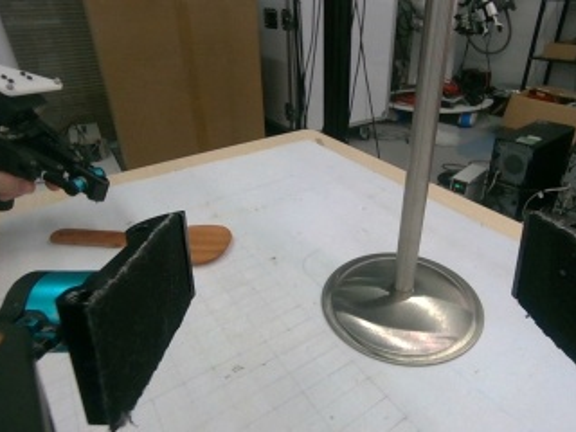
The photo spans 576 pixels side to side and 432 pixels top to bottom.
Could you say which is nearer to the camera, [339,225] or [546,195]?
[339,225]

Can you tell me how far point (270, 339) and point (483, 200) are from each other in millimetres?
1672

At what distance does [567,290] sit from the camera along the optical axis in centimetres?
7.6

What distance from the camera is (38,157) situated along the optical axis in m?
0.40

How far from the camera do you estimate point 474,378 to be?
28.4 centimetres

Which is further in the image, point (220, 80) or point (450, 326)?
point (220, 80)

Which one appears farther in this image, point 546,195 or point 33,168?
point 546,195

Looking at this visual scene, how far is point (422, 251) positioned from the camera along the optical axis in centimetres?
43.0

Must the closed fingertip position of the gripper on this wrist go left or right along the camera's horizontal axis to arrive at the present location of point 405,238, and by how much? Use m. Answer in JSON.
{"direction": "right", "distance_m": 0.084}

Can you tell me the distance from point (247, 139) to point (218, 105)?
10.16 inches

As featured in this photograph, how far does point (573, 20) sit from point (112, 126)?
3.34 meters

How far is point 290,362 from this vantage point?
307 mm

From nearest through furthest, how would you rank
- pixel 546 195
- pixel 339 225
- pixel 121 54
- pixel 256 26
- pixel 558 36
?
pixel 339 225 < pixel 546 195 < pixel 121 54 < pixel 256 26 < pixel 558 36

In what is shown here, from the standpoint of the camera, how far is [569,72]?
2870 millimetres

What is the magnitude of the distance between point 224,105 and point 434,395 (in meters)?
2.07

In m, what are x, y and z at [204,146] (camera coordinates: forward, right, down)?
(2.211, -0.464, -0.387)

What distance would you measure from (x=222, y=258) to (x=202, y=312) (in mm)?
84

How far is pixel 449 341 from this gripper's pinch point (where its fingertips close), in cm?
25.0

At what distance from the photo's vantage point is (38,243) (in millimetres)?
487

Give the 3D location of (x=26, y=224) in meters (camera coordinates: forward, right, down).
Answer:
(0.530, -0.343, 0.011)

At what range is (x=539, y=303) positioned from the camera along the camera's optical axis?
85 mm

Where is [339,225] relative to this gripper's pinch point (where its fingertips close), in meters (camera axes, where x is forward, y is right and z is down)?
(0.373, 0.049, 0.004)

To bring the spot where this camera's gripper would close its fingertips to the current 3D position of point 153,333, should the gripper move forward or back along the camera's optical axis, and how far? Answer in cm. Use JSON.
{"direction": "back", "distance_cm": 3.3}

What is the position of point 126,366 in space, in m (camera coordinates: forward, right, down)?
(0.069, -0.028, 0.026)

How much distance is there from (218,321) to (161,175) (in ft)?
1.21

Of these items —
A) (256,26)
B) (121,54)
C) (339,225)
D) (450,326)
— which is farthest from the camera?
(256,26)

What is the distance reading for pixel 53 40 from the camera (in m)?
2.26
